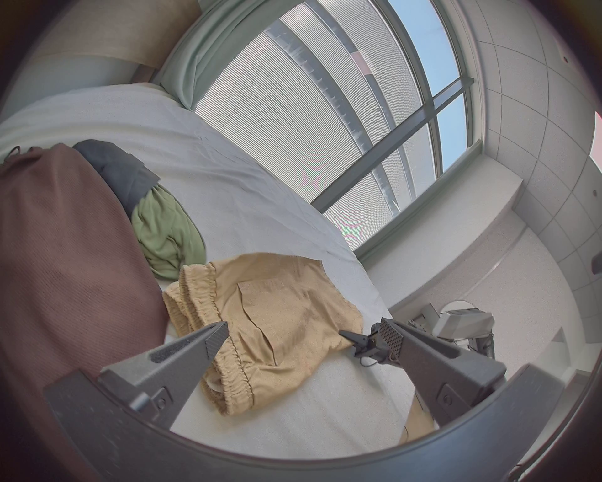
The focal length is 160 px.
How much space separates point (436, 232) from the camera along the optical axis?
1.693 metres

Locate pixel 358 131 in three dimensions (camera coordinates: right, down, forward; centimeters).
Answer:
(50.3, -95.5, 120.1)

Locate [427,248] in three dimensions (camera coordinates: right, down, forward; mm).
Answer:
(1588, 93, 1718)

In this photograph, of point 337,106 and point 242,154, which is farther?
point 337,106

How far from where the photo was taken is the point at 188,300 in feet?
0.410

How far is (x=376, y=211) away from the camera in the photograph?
185.7 centimetres

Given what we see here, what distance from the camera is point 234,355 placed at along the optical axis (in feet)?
0.417

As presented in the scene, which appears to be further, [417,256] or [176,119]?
[417,256]

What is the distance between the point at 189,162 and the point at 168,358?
1.481 feet

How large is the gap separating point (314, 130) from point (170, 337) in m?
1.372

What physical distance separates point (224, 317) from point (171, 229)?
0.428 feet

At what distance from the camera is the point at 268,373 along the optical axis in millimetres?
144

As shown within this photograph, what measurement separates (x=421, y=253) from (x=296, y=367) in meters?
2.186

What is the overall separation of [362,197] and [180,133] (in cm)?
163.7

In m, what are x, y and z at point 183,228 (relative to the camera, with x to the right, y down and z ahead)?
(-0.159, -0.018, 0.192)

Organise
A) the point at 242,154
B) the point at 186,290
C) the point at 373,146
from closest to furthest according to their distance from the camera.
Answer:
the point at 186,290 → the point at 242,154 → the point at 373,146

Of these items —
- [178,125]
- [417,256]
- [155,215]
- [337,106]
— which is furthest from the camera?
[417,256]

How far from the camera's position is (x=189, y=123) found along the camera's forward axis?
496 millimetres

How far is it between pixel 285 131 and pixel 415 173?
5.438ft

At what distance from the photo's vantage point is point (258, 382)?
0.125 meters

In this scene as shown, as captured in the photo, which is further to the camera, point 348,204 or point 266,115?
point 348,204

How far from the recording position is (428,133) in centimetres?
133.9

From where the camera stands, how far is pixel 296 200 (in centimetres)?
106.6
